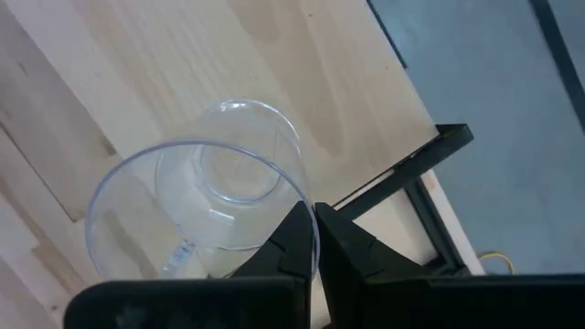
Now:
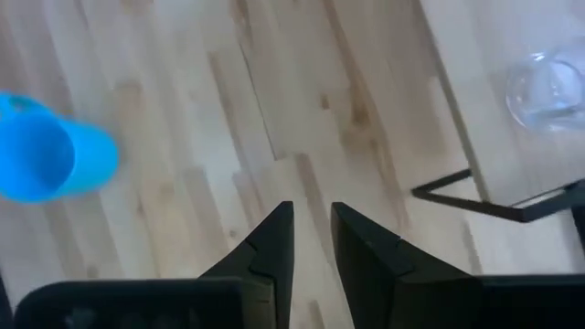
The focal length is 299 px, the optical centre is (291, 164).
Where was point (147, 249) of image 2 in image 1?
out of view
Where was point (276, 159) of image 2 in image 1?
[74, 221]
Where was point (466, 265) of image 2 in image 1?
hidden
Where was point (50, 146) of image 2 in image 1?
out of view
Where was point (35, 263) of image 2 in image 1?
out of view
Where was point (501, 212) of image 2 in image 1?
hidden
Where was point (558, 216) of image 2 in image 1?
[393, 200]
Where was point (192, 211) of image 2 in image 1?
out of view
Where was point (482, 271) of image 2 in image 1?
hidden
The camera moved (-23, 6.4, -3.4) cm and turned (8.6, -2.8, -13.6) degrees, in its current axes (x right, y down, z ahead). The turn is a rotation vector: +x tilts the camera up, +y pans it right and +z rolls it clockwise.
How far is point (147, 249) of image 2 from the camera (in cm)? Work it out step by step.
Match in image 1: out of view, so can't triangulate
Depth by eye ≈ 37.0 cm
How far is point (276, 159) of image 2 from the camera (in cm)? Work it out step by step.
Match in image 1: (74, 221)
Lens distortion: small
With the camera's turn undone = (74, 221) rotated by (-8.6, 2.8, 13.6) degrees = (78, 214)
Parallax in x = 78 - 276 = -198 px
Pixels from centre = 78 - 291 = -213 px
Depth = (focal length · move right - pixels from centre · move ahead) / parallax = (299 · (-23) - (-213) · (-3.4)) / (-198) = (-6877 - 724.2) / (-198) = -7601.2 / (-198) = 38.4 cm
